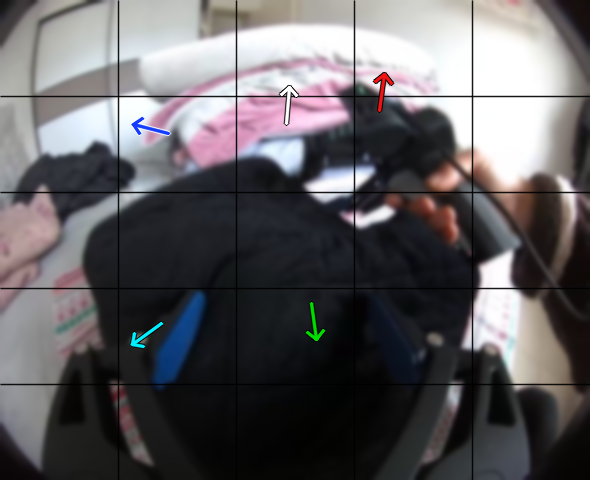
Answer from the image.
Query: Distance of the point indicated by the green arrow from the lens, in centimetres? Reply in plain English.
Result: From where the picture was taken, the point indicated by the green arrow is about 10.3 centimetres away.
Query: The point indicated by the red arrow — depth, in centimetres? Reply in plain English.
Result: The camera is separated from the point indicated by the red arrow by 42.6 centimetres.
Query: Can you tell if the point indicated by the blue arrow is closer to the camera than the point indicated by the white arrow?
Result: no
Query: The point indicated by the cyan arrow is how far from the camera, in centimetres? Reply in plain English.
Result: From where the picture was taken, the point indicated by the cyan arrow is about 6.3 centimetres away.
